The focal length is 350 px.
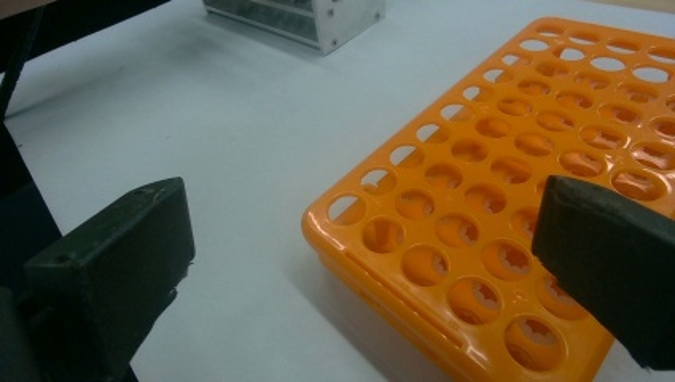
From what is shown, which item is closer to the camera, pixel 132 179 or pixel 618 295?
pixel 618 295

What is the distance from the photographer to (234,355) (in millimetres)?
176

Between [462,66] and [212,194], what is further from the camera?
[462,66]

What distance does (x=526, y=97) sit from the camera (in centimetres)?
19.6

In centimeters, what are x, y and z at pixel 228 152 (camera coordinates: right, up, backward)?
(-8.9, 3.2, -28.2)

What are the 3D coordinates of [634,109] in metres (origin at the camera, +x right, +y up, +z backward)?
(0.155, 0.042, -0.179)

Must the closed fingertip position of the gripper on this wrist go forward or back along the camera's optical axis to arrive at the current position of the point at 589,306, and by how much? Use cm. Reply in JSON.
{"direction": "back", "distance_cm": 4.0}

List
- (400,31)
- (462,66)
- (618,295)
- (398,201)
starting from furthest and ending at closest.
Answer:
(400,31) > (462,66) > (398,201) > (618,295)

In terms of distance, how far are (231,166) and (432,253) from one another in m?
0.181

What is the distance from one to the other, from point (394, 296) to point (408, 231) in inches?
1.17

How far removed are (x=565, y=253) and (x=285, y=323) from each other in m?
0.144

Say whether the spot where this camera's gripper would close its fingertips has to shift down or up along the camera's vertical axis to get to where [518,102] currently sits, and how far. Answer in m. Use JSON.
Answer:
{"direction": "up", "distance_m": 0.057}

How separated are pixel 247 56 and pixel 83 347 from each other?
37.8 cm

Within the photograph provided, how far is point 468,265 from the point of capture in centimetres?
13.7

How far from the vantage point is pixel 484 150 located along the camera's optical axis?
17.6cm

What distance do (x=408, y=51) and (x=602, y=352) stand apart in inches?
11.77

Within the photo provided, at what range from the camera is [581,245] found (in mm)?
71

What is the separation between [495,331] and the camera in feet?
0.393

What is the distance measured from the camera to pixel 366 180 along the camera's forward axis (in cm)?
18.3

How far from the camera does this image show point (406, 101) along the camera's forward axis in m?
0.292

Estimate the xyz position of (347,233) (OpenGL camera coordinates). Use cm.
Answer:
(0.5, -1.9, -15.5)

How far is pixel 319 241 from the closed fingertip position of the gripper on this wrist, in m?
0.050

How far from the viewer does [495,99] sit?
199mm

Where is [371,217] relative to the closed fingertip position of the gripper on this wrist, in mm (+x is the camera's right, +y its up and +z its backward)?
(7, -6, -46)

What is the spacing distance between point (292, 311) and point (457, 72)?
24.6 cm

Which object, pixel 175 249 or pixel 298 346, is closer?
pixel 175 249

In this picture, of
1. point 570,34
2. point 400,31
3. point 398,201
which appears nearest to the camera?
point 398,201
